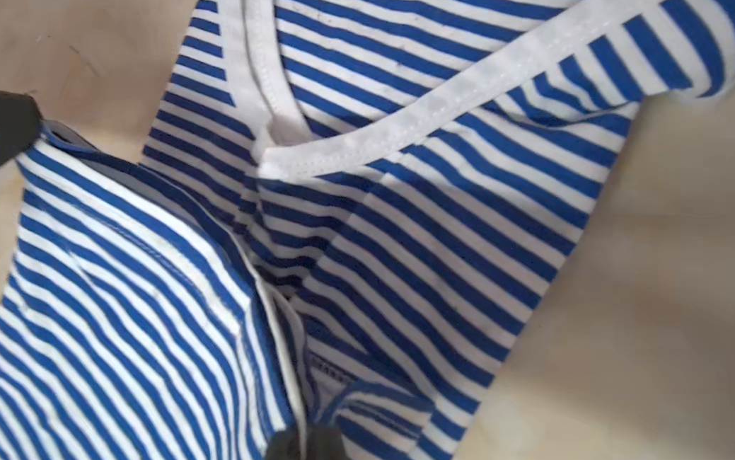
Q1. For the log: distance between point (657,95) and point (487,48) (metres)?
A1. 0.053 m.

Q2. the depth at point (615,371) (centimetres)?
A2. 15.7 cm.

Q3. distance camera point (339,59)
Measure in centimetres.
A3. 19.8 cm.

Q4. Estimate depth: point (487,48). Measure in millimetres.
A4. 175 mm.

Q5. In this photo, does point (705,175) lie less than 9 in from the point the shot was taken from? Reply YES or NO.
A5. YES.

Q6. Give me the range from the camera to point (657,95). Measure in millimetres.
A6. 161 mm.

